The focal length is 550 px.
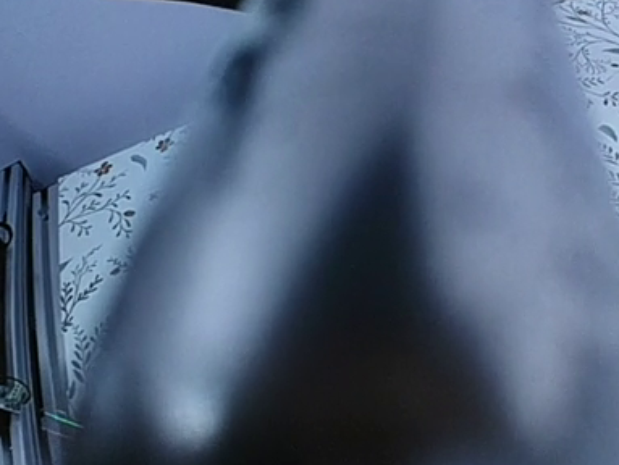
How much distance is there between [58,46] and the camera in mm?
472

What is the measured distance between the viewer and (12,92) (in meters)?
0.484

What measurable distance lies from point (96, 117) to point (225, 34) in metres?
0.158

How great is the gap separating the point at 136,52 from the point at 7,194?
19.4 centimetres

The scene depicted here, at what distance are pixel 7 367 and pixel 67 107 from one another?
0.902ft

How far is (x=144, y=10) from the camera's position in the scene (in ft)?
1.586

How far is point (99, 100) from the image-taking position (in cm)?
52.5

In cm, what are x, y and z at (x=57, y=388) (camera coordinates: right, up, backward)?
(-17.6, -10.8, -34.6)

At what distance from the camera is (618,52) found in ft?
1.572

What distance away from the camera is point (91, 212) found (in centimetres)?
45.8

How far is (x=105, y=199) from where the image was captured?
0.466m

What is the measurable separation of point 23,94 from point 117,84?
98 millimetres

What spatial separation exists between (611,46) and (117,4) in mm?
498

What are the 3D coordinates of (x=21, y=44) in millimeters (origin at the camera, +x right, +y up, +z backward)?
(-277, 172, -455)

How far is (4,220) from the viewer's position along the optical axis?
1.564ft

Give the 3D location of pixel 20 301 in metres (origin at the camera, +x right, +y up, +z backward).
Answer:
(-0.236, -0.057, -0.406)

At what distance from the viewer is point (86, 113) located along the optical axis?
52.9 centimetres
